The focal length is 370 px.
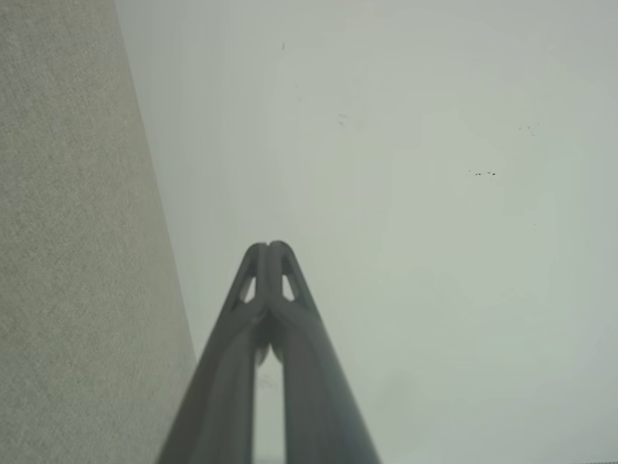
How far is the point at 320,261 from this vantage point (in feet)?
2.42

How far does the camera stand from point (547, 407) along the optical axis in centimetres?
95.2

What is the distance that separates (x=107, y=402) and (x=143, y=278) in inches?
4.42

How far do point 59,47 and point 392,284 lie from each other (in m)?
0.70

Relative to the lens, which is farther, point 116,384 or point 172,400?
point 172,400

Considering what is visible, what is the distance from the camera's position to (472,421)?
38.33 inches

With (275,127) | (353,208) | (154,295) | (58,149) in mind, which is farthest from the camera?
(353,208)

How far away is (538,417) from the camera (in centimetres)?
96.1

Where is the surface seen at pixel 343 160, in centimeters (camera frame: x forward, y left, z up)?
(61.3, -5.6, 11.8)

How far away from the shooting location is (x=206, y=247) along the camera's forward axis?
27.43 inches

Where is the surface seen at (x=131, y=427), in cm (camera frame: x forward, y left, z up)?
(30.8, 15.5, -17.1)

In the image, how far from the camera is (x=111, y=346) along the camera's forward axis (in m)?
0.27

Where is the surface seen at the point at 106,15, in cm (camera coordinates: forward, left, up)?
(27.8, 16.3, 17.5)

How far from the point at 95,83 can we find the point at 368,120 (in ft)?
1.36

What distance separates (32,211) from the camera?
0.19m

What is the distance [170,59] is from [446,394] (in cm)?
95.6

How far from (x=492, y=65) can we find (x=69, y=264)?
0.59 meters

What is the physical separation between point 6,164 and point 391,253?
25.83 inches

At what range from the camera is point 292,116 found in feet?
1.85

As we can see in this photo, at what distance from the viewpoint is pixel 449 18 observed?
50.4cm

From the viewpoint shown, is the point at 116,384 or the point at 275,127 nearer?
the point at 116,384

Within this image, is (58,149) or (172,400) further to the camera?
(172,400)

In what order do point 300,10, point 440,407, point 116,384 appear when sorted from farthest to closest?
point 440,407
point 300,10
point 116,384
